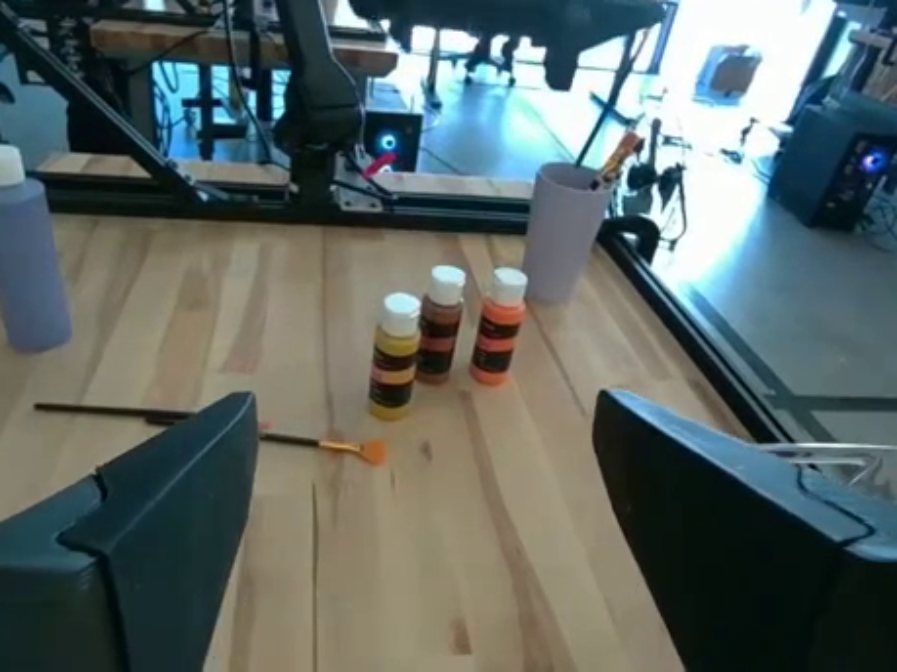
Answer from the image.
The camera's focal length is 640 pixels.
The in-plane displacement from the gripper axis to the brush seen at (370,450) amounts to 2cm left and 20cm down.
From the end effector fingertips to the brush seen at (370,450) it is 36cm.
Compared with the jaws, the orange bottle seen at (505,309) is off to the right.
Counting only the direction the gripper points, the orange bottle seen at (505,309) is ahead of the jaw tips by 38cm.
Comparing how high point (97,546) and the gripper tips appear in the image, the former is lower.
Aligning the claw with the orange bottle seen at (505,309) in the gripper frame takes 9cm right and 12cm down.
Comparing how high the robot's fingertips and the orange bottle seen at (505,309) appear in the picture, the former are lower.
